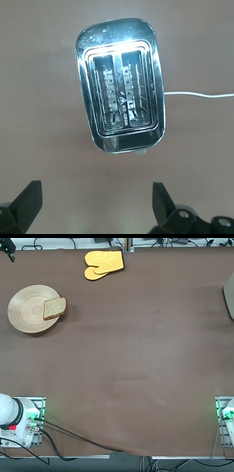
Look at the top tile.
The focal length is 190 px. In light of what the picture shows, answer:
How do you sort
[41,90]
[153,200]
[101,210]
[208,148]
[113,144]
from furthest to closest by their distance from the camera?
[101,210], [208,148], [41,90], [113,144], [153,200]

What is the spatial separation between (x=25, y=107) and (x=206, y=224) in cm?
54.1

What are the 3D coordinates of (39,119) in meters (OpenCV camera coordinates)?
(-0.226, 0.006, 0.545)

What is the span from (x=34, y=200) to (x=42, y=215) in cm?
58.4

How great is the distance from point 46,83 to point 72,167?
0.261 meters

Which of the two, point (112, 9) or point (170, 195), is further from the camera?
point (170, 195)

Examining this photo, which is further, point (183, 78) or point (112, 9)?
point (183, 78)

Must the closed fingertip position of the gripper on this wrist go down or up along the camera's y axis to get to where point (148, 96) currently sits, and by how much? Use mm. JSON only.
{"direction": "up", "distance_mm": 100}

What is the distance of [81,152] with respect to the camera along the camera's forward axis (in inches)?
22.52

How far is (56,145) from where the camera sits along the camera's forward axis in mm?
564

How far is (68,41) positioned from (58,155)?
332mm

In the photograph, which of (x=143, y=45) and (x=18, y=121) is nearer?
(x=143, y=45)

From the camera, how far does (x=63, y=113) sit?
54.4 cm

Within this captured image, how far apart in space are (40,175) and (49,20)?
1.488 feet

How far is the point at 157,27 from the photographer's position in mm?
502

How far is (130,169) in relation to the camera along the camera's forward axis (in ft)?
1.934

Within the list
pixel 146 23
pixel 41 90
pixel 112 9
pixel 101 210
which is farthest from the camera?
pixel 101 210

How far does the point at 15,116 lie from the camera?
21.29 inches

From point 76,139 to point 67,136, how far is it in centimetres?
2.7

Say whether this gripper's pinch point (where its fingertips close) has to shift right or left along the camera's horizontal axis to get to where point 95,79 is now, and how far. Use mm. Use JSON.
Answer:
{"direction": "left", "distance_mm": 25}

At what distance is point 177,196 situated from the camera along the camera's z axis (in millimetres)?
615

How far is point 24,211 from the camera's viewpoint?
0.390ft

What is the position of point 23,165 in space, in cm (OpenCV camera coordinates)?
(-29.2, 15.1, 57.4)

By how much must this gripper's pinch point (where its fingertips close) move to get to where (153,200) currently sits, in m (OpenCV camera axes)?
(0.044, 0.005, -0.015)

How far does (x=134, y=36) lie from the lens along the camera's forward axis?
0.330 meters

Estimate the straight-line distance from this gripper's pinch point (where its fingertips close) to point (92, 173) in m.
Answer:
0.445

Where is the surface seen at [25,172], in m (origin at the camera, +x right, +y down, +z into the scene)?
(-0.287, 0.174, 0.580)
